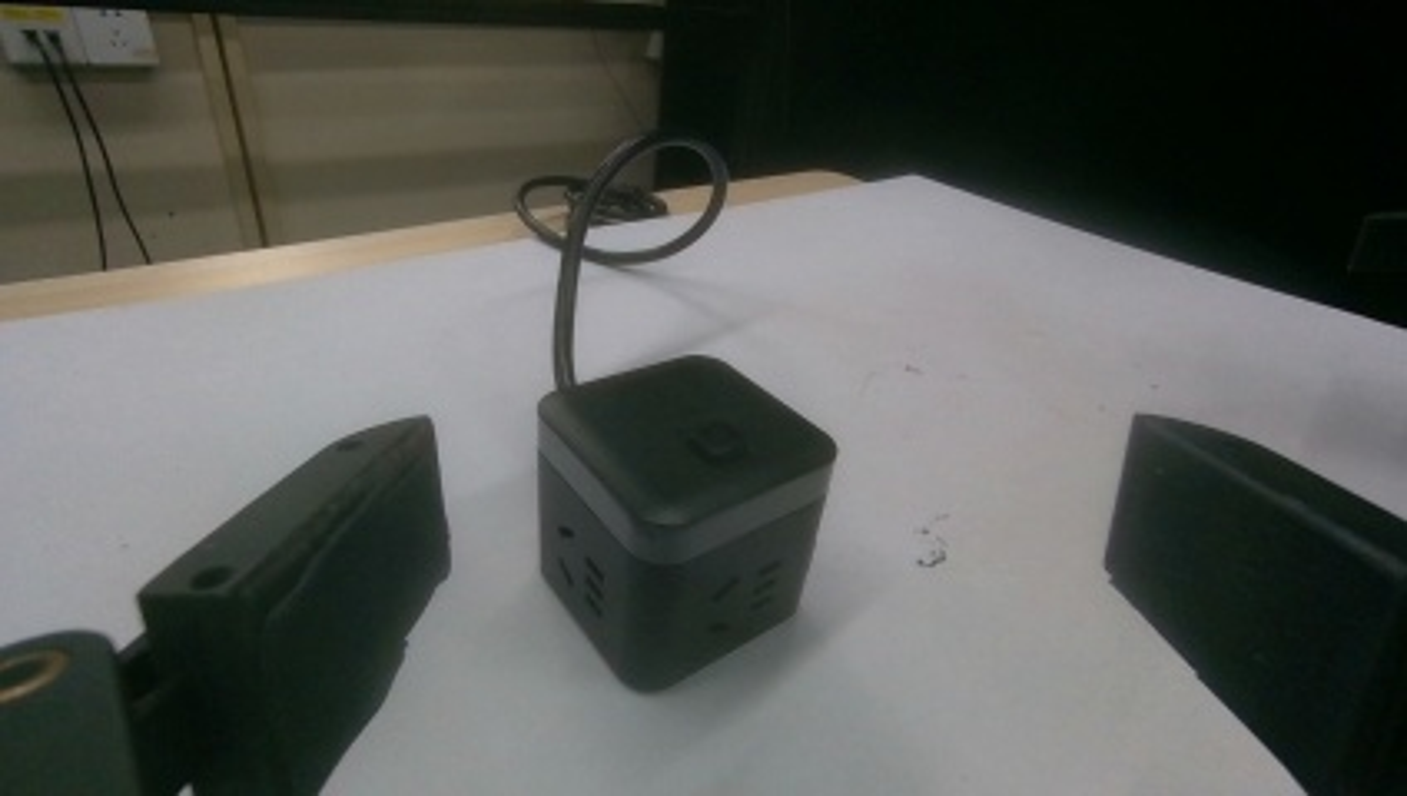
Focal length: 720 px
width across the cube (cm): 7
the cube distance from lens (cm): 15
